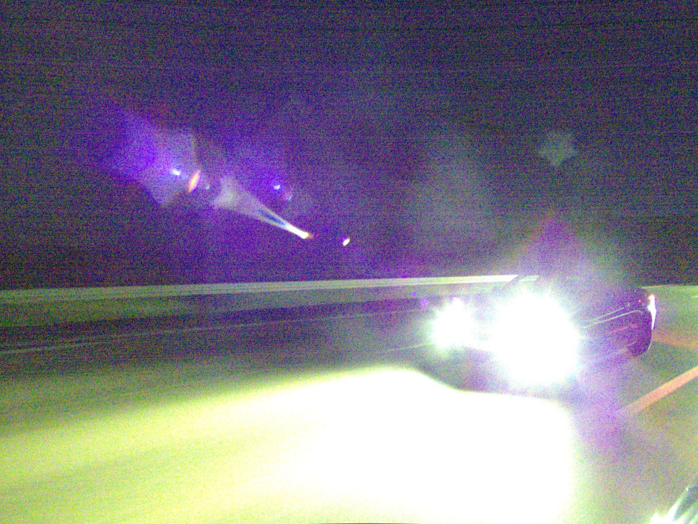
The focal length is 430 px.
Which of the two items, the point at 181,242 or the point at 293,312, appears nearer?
the point at 293,312

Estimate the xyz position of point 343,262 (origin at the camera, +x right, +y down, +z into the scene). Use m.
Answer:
(-0.25, 0.01, 19.64)

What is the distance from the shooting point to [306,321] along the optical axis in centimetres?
1087

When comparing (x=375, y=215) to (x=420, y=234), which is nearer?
(x=375, y=215)

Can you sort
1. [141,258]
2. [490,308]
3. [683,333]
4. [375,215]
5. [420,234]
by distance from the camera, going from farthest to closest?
1. [420,234]
2. [375,215]
3. [141,258]
4. [683,333]
5. [490,308]

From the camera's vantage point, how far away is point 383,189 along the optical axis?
18.2 m

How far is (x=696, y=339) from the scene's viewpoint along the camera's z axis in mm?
7991

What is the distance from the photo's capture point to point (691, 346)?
7.40m

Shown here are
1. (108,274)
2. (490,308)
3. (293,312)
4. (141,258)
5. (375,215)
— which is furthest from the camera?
(375,215)

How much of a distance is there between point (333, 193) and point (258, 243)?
3675 mm

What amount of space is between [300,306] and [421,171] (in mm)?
11485

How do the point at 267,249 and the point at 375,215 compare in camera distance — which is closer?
the point at 267,249

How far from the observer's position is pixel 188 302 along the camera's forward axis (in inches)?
643

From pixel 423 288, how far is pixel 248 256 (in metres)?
7.67

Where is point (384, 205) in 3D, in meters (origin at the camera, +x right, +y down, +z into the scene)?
(1.74, -2.65, 20.82)

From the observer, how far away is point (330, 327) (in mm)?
9740

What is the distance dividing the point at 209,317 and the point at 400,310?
5443 millimetres

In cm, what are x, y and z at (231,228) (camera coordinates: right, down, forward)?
(-489, -135, 1828)

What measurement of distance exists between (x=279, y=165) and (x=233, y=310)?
6.91m

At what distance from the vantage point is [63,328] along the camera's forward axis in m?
9.85

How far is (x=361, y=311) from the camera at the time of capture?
12922mm

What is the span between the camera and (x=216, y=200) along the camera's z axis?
18663 mm

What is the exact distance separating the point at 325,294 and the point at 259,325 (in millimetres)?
6305
